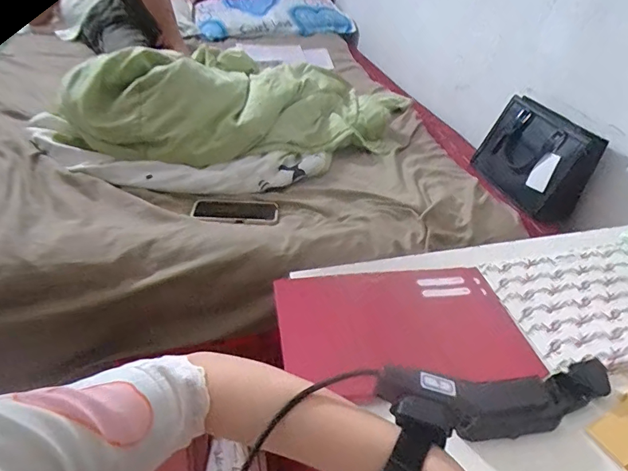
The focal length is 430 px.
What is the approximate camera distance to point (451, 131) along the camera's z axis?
1282 mm

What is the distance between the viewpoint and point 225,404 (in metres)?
0.34

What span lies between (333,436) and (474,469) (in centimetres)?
16.6

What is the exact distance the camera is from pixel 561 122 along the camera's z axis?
3.106 feet

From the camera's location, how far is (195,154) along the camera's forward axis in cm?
93.9

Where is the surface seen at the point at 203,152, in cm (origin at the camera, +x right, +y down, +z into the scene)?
(-24.0, -18.0, 93.6)

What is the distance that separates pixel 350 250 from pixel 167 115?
47.3cm

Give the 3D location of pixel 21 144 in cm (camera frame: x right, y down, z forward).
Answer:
(-64.4, -20.1, 95.1)

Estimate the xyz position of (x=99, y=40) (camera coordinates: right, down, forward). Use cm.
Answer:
(-84.4, -77.0, 170.3)

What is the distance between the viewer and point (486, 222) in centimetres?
89.4

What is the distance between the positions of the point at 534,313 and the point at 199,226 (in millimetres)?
562

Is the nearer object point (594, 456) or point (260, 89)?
point (594, 456)

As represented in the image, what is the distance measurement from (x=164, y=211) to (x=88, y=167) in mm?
215

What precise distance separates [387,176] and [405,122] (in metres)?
0.33

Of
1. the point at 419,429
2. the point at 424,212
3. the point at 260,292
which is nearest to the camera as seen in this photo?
the point at 419,429

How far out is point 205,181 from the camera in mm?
903

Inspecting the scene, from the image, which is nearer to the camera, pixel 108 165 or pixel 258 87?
pixel 108 165

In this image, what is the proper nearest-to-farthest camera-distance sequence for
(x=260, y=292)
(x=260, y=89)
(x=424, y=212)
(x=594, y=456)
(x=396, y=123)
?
(x=594, y=456), (x=260, y=292), (x=424, y=212), (x=260, y=89), (x=396, y=123)

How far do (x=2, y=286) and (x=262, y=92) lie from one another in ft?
2.23

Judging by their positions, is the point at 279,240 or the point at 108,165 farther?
the point at 108,165

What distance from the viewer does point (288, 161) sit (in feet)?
3.25

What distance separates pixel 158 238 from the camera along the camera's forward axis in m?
0.75

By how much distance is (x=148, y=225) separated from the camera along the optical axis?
78.4 centimetres
